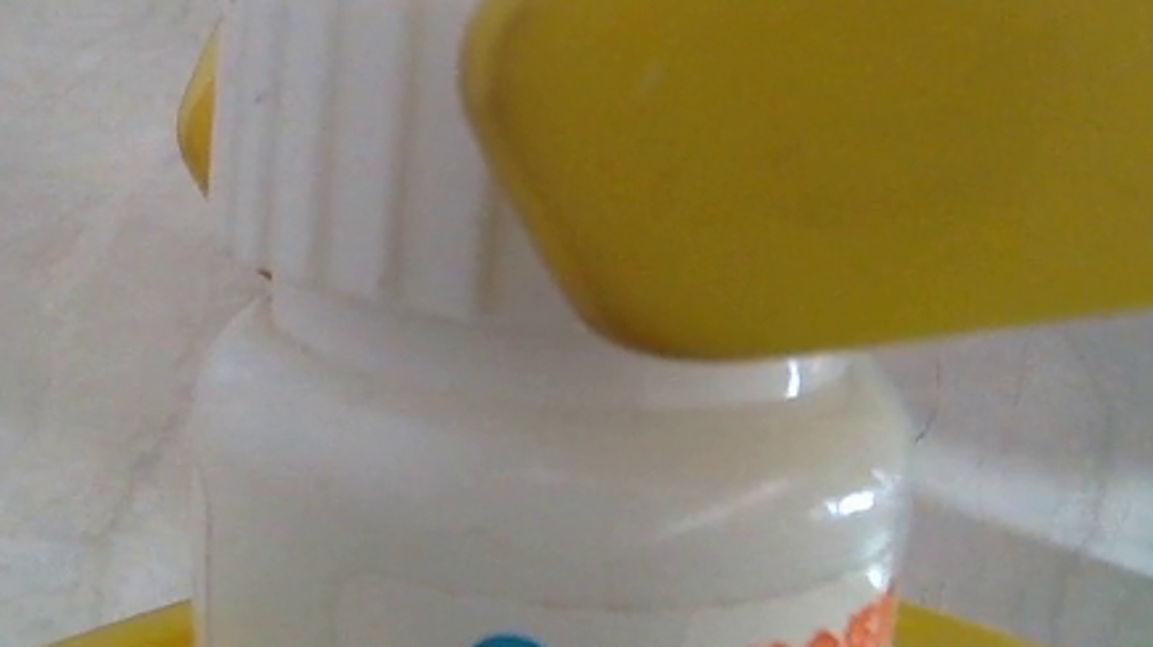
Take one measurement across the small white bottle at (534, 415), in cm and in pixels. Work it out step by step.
Real size ≈ 4.1 cm
Edge pixels: (193, 415), (906, 415)
Apparent size = 906 - 193 = 713 px
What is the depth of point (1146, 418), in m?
0.49
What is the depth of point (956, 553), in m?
0.41
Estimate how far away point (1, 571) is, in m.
0.32
